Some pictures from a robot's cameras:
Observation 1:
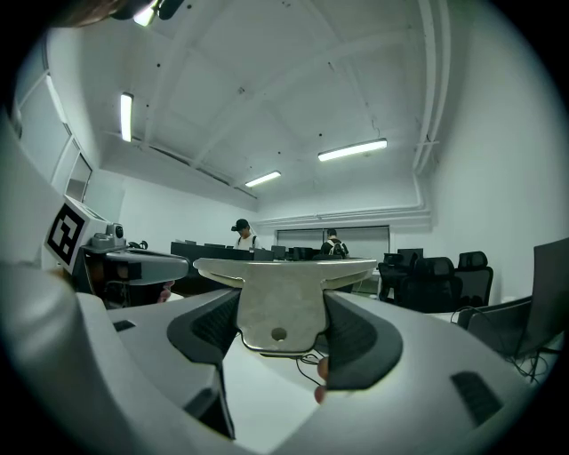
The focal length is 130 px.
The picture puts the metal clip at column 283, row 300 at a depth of 0.3 ft.
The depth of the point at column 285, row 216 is 14.7 ft.
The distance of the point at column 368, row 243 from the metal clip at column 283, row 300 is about 12.3 ft.
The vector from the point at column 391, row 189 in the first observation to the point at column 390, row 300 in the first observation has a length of 7.8 ft.
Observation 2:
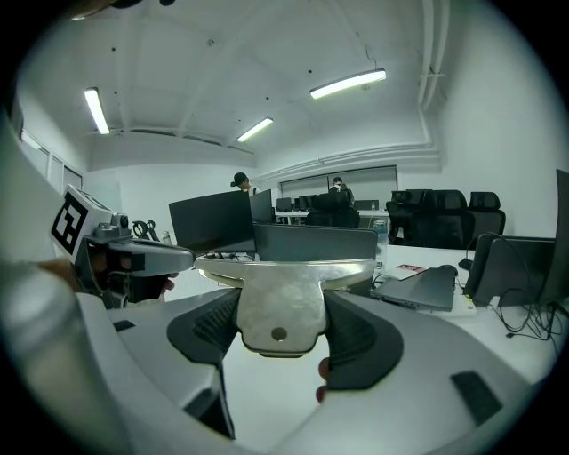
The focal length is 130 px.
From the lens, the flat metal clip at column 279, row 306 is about 0.3 ft away.
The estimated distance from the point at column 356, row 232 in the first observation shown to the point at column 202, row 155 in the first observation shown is 15.1 ft.
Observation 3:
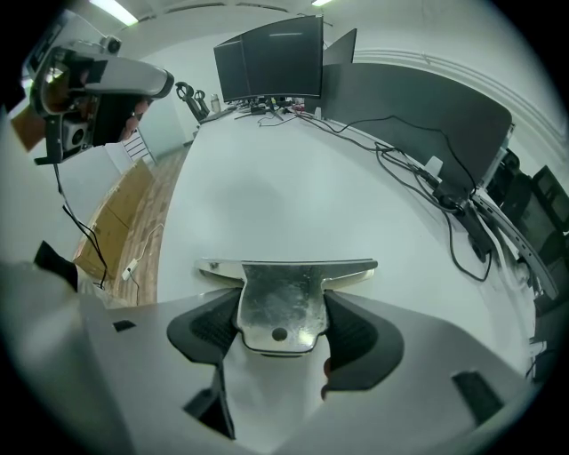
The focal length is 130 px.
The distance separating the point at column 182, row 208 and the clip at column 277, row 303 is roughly 0.7 ft.
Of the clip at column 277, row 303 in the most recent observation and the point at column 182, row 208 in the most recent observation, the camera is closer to the clip at column 277, row 303 in the most recent observation.
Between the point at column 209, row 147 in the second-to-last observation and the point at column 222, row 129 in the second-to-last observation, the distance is 2.5 ft.
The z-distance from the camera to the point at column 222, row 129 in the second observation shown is 10.5 ft.
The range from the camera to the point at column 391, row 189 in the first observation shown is 8.5 ft.
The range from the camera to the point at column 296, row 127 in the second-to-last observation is 11.3 ft.
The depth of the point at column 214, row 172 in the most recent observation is 0.8 ft.
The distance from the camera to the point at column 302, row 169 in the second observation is 12.2 ft.
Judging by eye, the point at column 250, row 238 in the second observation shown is 2.5 ft from the camera.
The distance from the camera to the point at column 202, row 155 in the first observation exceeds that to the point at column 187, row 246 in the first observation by 7.3 ft.
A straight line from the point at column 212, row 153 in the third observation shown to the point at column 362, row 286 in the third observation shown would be 1.4 ft long.
